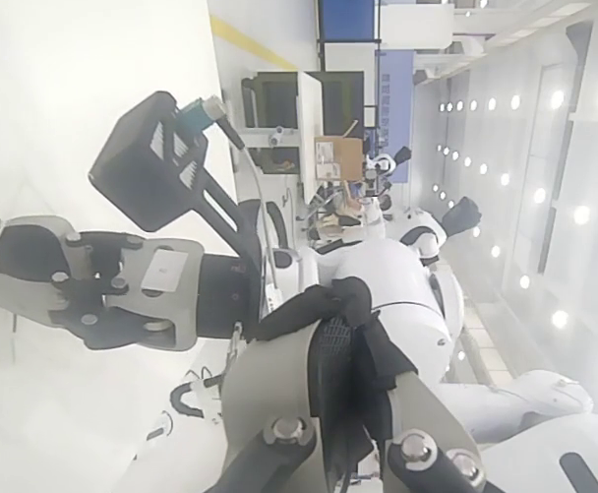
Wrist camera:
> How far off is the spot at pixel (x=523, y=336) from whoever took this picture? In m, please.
5.70 m
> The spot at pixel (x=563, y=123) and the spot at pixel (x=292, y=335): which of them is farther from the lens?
The spot at pixel (x=563, y=123)
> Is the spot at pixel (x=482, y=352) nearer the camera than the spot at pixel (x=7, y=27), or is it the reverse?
The spot at pixel (x=7, y=27)
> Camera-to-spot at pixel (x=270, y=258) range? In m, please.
0.28 m
